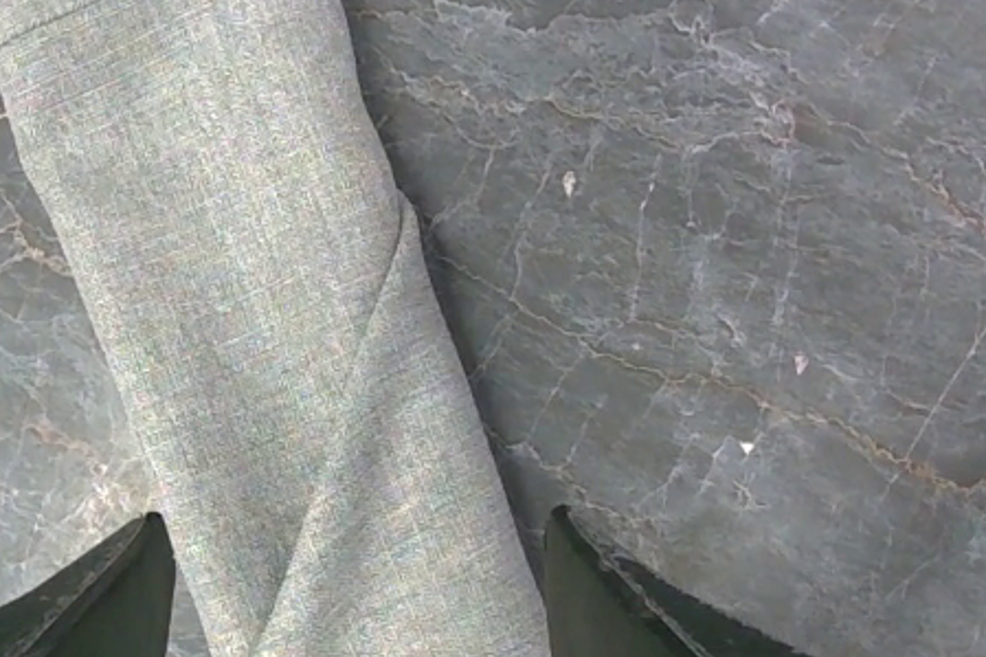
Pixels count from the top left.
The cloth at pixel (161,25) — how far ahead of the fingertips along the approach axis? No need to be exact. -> around 0.14m
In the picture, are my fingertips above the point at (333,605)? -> yes
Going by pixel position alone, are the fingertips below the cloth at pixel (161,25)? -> yes
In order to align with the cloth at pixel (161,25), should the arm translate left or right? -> left
